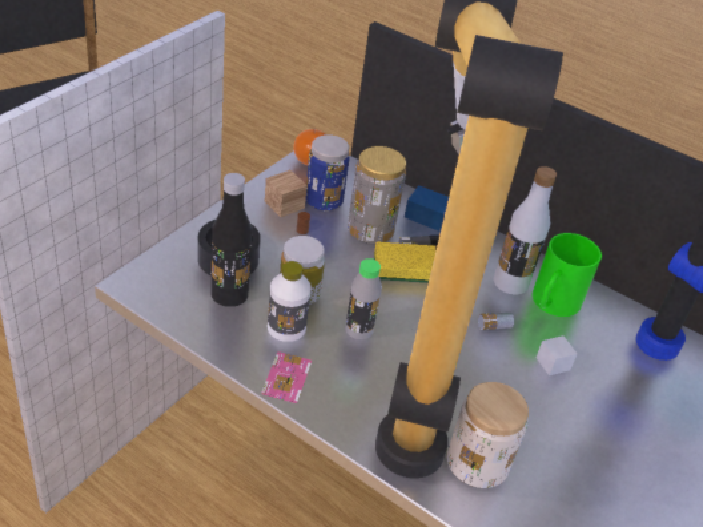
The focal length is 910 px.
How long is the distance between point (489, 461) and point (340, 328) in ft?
1.124

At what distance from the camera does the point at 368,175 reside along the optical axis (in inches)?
58.58

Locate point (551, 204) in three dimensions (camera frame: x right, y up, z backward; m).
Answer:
(0.383, 0.114, -1.761)

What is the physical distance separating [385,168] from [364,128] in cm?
47.6

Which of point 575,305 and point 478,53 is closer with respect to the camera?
point 478,53

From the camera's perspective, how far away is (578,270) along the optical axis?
4.700 feet

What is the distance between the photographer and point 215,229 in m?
1.342

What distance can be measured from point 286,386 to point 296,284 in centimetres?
15.0

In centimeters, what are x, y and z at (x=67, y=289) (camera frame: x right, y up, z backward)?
(-56.5, -5.2, -178.2)

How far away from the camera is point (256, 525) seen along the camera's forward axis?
7.107 ft

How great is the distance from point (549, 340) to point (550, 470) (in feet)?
0.710

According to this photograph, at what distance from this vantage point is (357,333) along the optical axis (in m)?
1.401

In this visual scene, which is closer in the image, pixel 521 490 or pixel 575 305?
pixel 521 490

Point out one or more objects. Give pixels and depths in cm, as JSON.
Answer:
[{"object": "jar", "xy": [487, 434], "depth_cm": 116.1}, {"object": "mug", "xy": [562, 278], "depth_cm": 145.0}, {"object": "sponge", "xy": [405, 261], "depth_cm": 151.4}, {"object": "cube", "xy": [555, 355], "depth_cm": 138.1}]

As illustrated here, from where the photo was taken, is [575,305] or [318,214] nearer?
[575,305]

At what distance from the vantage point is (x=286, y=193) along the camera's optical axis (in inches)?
62.03

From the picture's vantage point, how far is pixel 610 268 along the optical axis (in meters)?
1.758

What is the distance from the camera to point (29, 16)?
2.474 m
